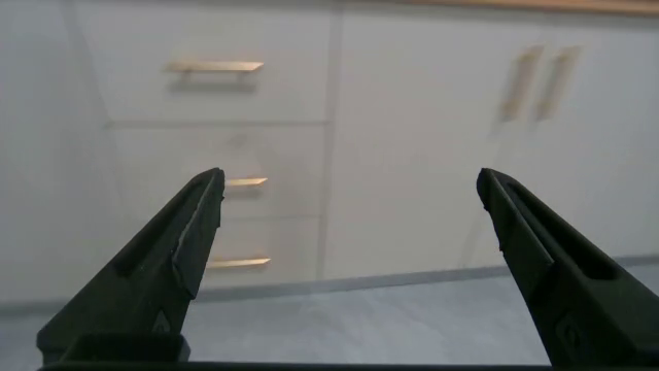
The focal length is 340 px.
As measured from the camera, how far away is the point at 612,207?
100.0 cm

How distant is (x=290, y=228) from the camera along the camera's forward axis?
84.1cm

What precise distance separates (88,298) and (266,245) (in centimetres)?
81.9

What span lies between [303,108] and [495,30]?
393 mm

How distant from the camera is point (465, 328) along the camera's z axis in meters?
0.940

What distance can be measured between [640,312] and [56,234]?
0.959m

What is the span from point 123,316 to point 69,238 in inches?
35.16

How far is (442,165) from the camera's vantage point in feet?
2.639

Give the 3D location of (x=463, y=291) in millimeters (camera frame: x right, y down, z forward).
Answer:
(416, 327, 1024)

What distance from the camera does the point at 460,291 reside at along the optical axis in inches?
40.28

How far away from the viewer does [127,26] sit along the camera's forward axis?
54.2 cm

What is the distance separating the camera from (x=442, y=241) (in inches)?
38.41

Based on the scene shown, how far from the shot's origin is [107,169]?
675mm

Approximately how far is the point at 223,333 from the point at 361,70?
0.730 metres

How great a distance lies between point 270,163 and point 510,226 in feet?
2.151

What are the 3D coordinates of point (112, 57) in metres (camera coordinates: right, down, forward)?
(-0.358, -0.211, 0.562)

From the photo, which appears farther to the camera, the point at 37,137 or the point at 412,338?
the point at 412,338

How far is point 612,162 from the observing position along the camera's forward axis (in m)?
0.892

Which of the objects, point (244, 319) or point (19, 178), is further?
point (244, 319)

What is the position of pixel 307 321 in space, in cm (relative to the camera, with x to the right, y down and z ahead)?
(-5.4, 37.4, 91.9)
